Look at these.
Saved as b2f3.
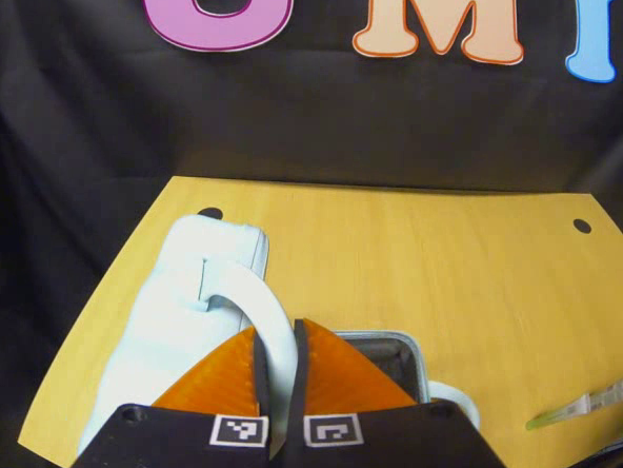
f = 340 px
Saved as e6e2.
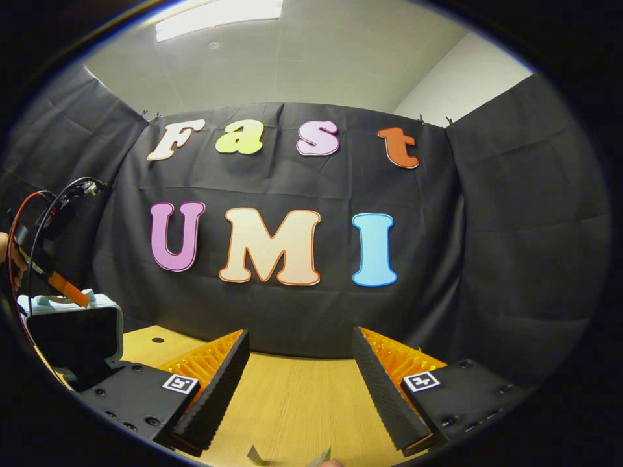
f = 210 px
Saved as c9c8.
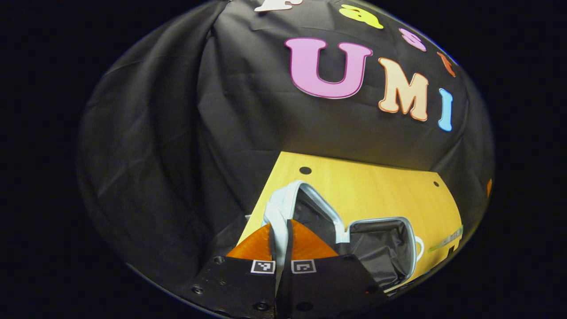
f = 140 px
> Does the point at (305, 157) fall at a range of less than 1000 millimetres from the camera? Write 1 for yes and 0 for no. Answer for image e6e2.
1
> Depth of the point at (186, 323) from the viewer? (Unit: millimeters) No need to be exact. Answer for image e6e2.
650 millimetres.
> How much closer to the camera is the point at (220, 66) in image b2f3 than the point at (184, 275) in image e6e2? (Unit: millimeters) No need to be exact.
181 millimetres.
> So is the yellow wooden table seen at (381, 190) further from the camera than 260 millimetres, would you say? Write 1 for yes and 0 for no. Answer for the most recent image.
1
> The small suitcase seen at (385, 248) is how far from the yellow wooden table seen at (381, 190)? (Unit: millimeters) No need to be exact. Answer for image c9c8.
289 millimetres.
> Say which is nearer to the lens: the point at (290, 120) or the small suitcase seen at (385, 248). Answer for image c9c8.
The small suitcase seen at (385, 248).
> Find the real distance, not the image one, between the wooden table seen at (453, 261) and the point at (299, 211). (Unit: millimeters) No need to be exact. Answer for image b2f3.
306 millimetres.
